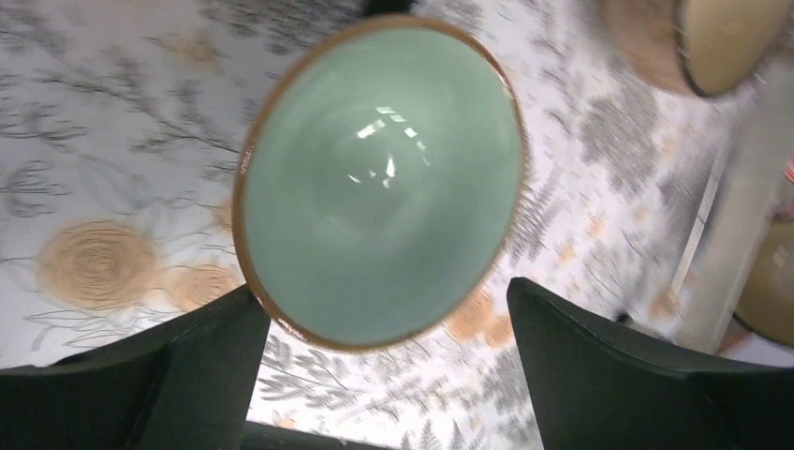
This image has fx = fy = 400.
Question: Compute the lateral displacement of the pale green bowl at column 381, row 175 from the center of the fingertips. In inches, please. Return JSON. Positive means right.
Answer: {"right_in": -0.2}

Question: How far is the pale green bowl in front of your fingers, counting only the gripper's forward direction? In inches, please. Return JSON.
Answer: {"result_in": 1.4}

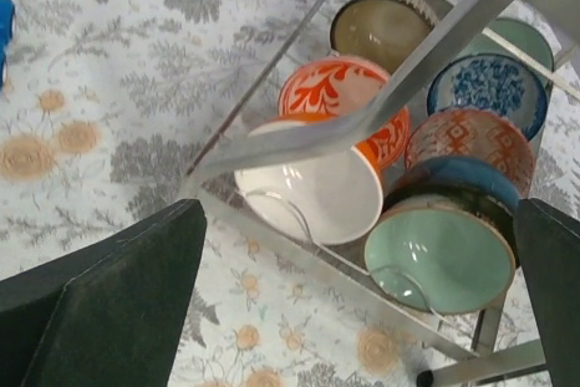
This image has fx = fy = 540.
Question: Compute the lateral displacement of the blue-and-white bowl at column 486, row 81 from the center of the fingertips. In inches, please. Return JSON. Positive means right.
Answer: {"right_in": 4.4}

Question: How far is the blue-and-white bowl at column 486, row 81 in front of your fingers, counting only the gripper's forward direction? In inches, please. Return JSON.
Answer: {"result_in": 11.3}

